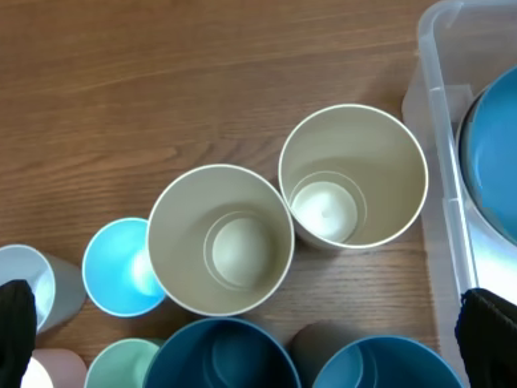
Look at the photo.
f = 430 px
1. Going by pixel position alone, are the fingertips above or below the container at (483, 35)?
below
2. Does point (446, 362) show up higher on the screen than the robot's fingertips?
no
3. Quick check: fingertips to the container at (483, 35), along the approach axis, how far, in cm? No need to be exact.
29 centimetres
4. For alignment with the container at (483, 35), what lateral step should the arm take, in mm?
right by 193 millimetres
